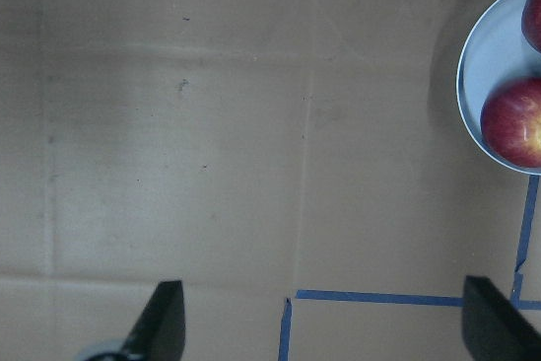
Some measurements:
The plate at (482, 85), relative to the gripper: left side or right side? right
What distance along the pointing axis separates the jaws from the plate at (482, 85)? 11.2 inches
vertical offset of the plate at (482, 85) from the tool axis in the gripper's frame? 2.6 inches up
